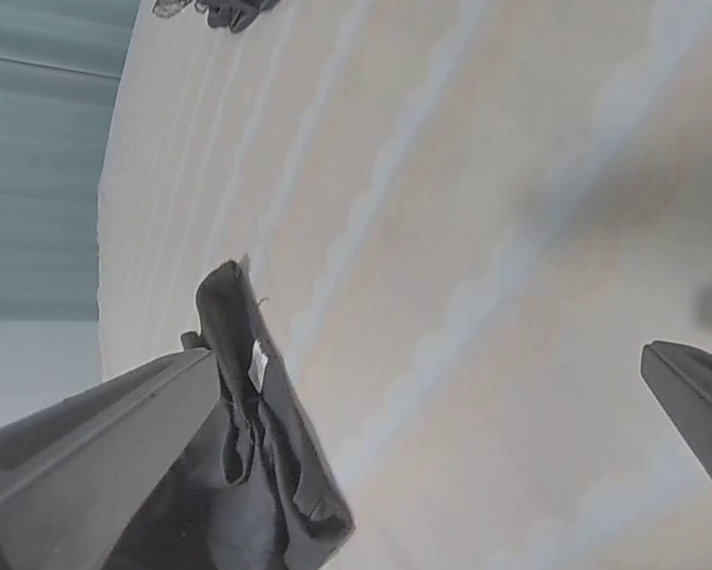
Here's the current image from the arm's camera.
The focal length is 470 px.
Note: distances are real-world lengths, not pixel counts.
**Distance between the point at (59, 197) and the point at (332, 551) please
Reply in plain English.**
Close to 2201 mm.

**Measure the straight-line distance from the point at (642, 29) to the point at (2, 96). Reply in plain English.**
It comes to 2061 mm.

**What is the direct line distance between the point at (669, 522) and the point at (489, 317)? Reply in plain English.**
About 83 mm, straight-line.

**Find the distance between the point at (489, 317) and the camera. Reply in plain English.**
The depth is 157 mm.

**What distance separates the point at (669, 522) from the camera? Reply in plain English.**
113 mm, roughly.

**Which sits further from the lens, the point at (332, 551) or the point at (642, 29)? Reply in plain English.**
The point at (332, 551) is further.

